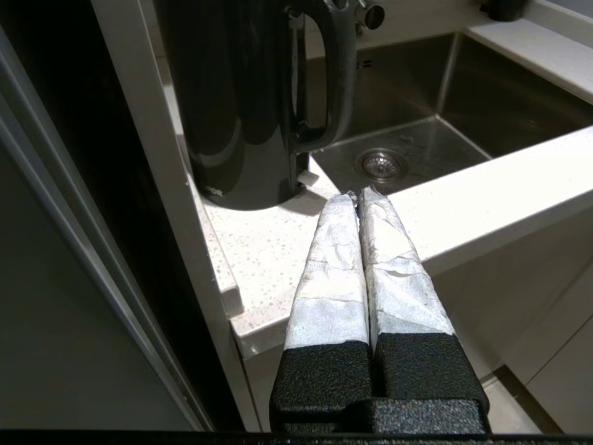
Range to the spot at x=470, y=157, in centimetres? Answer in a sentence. In this image, the depth of the spot at x=470, y=157 is roughly 88.6 cm.
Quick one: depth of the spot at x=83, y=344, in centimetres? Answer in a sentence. Seen from the camera, the spot at x=83, y=344 lies at a depth of 16.4 cm.
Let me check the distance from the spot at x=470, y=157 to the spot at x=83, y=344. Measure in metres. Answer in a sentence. The distance of the spot at x=470, y=157 from the spot at x=83, y=344 is about 0.887 m.
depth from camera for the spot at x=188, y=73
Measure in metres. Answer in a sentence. The depth of the spot at x=188, y=73 is 0.356 m.
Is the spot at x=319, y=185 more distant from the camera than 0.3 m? yes
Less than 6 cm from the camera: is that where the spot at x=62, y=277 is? no
